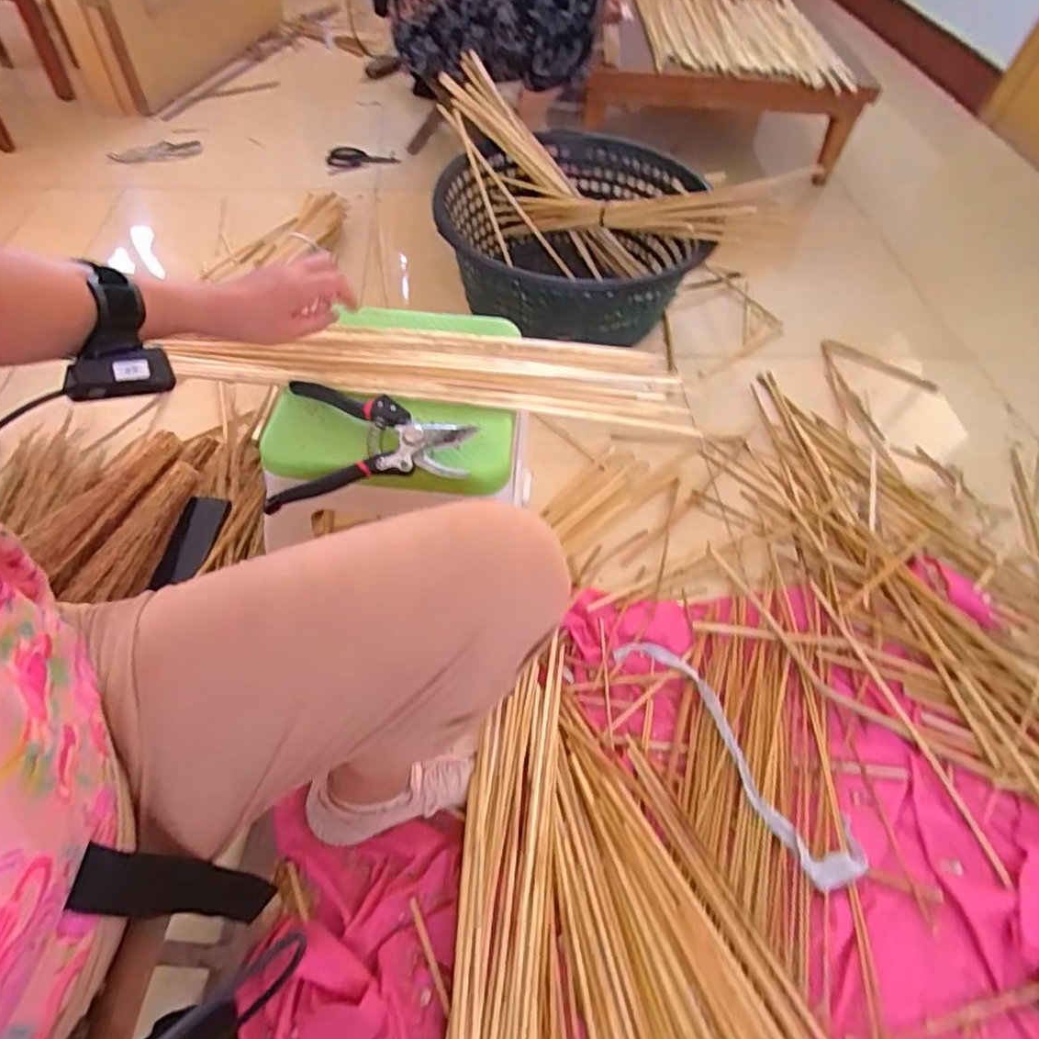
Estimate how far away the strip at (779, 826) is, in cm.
70.1
